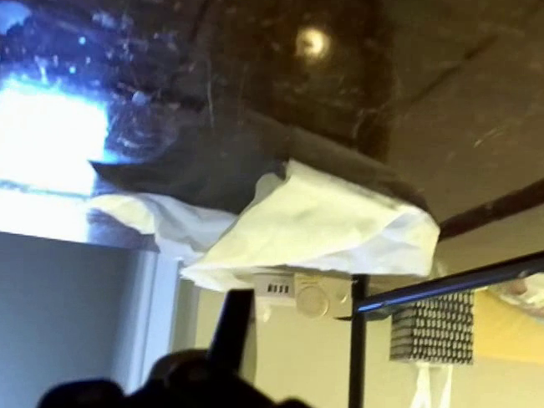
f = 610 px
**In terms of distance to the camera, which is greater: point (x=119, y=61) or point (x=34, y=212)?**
point (x=34, y=212)

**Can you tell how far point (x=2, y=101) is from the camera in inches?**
10.9 in

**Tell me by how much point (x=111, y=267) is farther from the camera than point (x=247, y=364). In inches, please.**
89.9 in

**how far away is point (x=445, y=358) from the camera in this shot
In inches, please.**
42.0 in

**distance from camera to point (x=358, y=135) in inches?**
10.8 in

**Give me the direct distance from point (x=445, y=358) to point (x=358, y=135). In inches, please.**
35.2 in

